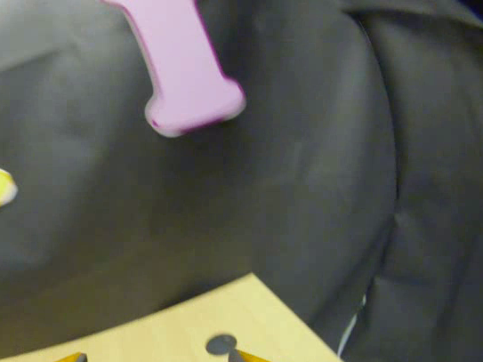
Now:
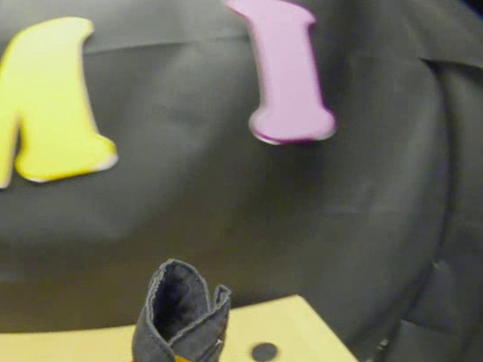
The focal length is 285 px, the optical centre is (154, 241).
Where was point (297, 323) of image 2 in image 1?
[252, 305]
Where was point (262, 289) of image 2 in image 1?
[211, 277]
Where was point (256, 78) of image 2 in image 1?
[144, 68]
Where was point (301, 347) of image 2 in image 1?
[257, 329]
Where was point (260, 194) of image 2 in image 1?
[176, 187]
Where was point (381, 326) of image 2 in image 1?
[354, 287]
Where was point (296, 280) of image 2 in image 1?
[246, 260]
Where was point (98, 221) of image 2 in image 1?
[18, 250]
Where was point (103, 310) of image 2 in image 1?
[57, 329]
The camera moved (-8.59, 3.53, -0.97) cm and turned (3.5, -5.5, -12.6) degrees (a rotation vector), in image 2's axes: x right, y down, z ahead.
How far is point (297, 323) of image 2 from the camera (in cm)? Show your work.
Same point in image 1: (252, 305)
Lens distortion: too large to triangulate
Depth ≈ 49.1 cm
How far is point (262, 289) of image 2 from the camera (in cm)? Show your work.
Same point in image 1: (211, 277)
Lens distortion: too large to triangulate
Depth ≈ 56.8 cm
